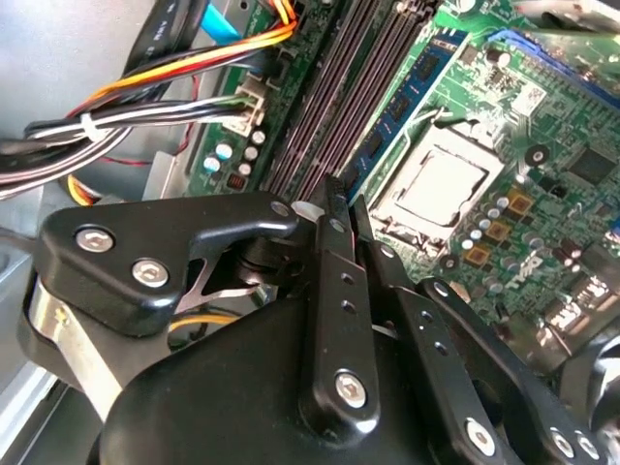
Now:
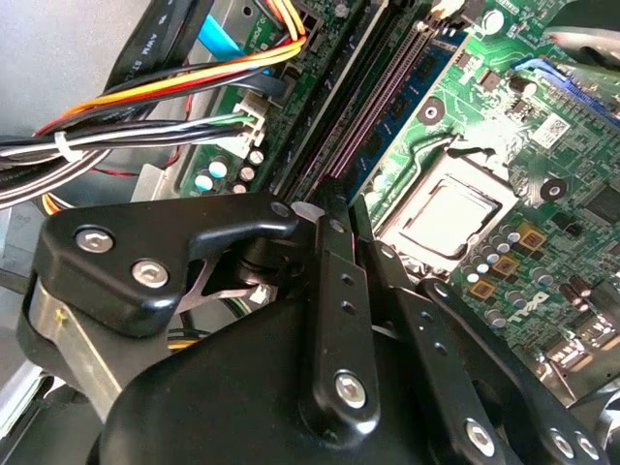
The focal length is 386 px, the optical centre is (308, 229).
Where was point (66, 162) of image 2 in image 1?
[91, 142]
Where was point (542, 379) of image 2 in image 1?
[542, 345]
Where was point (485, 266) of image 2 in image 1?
[478, 232]
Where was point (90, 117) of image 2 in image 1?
[111, 100]
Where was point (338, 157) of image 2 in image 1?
[333, 134]
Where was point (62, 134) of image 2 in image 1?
[88, 115]
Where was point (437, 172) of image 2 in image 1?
[426, 144]
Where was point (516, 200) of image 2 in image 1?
[502, 166]
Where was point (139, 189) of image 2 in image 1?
[152, 177]
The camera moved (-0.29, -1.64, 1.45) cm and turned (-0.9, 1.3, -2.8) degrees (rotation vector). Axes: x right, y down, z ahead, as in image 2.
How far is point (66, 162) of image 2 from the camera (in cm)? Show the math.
Same point in image 1: (91, 142)
Lens distortion: small
With the camera's turn undone = (91, 142) rotated by (0.9, -1.3, 2.8) degrees = (83, 124)
Disparity in y = 124 − 162 = -38 px
Pixels from centre = 124 − 229 = -105 px
Depth = (focal length × move down − pixels from centre × move ahead) / disparity = (386 × (-1.64) − (-105) × 1.45) / (-38) = (-633.04 − (-152.25)) / (-38) = -480.79 / (-38) = 12.7 cm
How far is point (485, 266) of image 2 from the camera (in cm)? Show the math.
Same point in image 1: (478, 232)
Lens distortion: small
With the camera's turn undone = (478, 232) rotated by (0.9, -1.3, 2.8) degrees = (467, 234)
Disparity in y = 234 − 266 = -32 px
Pixels from centre = 234 − 229 = 5 px
Depth = (focal length × move down − pixels from centre × move ahead) / disparity = (386 × (-1.64) − 5 × 1.45) / (-32) = (-633.04 − 7.25) / (-32) = -640.29 / (-32) = 20.0 cm
